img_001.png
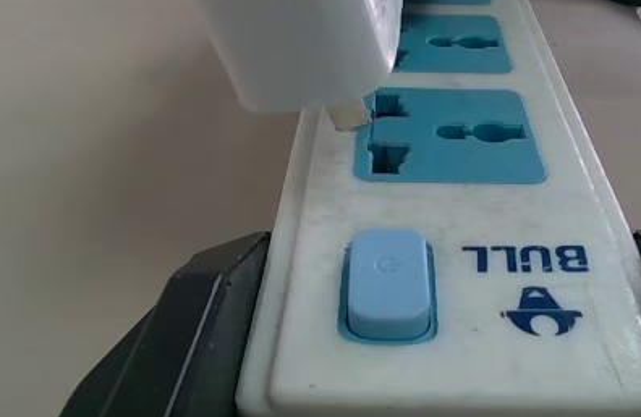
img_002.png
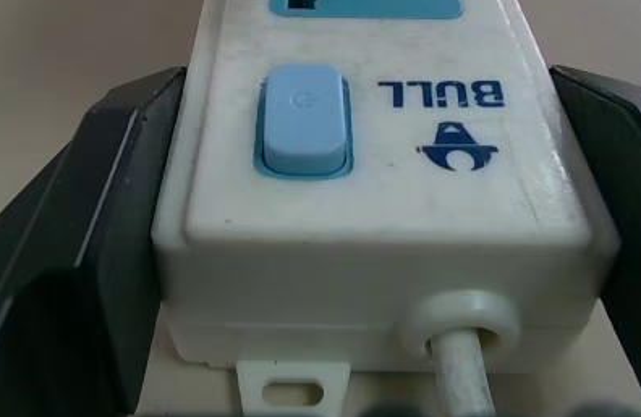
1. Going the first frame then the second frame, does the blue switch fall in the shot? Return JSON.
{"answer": "no"}
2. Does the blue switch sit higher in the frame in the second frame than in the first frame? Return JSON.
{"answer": "yes"}
